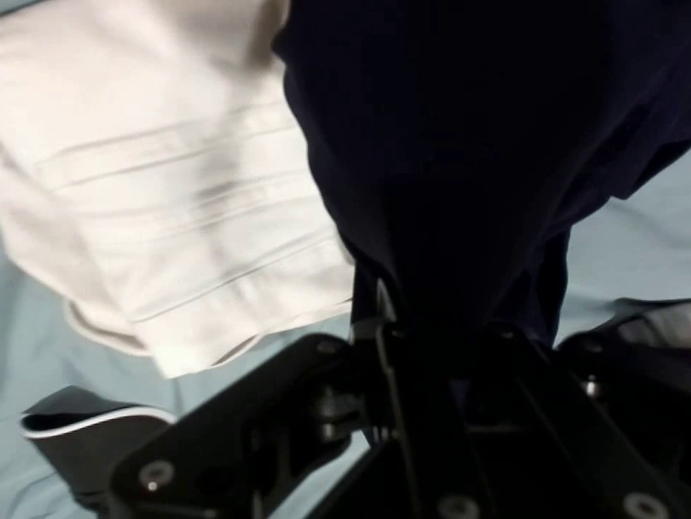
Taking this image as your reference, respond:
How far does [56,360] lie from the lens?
0.393m

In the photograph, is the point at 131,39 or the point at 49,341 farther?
the point at 49,341

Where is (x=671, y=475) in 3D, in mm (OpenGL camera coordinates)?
(60, -40, -100)

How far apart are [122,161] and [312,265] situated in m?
0.104

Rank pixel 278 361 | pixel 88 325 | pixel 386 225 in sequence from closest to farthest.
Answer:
pixel 278 361
pixel 386 225
pixel 88 325

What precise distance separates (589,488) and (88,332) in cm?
28.7

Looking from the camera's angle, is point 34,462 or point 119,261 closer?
point 119,261

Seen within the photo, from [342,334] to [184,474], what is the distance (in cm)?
28.1

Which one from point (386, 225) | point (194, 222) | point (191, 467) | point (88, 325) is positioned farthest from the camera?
point (88, 325)

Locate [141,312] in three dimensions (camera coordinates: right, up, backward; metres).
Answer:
(-0.103, -0.027, -0.262)

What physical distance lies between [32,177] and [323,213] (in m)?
0.138

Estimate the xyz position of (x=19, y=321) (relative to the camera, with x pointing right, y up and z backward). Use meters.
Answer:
(-0.236, -0.045, -0.374)

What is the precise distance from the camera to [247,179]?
251mm

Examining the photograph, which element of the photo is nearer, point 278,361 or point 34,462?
point 278,361

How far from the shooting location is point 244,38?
0.226 m

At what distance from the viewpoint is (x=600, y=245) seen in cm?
32.7

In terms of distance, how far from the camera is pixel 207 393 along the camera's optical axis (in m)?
0.407

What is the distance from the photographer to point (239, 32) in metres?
0.224

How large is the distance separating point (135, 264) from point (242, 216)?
0.057 metres

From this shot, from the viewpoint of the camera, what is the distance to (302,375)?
4.30 inches

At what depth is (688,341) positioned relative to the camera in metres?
0.332

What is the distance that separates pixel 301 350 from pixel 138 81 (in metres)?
0.166

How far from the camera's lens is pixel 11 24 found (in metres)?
0.238
